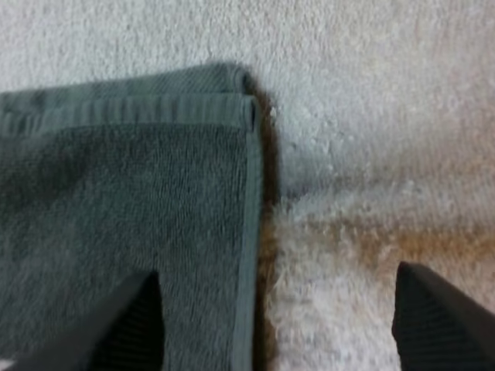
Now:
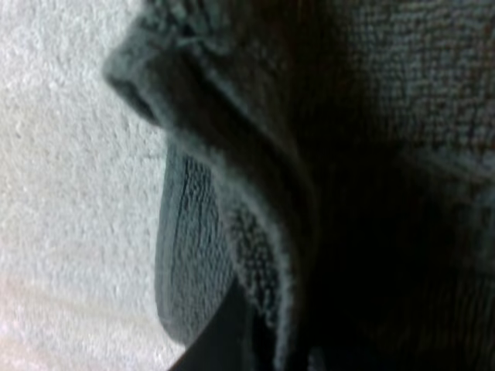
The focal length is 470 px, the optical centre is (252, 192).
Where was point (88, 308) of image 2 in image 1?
out of view
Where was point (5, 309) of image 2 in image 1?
out of view
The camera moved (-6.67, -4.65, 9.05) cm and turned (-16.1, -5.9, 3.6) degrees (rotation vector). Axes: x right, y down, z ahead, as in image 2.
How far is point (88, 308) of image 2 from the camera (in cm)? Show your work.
Same point in image 1: out of view, so can't triangulate
Depth ≈ 25.7 cm
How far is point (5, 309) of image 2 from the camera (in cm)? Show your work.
Same point in image 1: out of view, so can't triangulate
Depth ≈ 30.2 cm
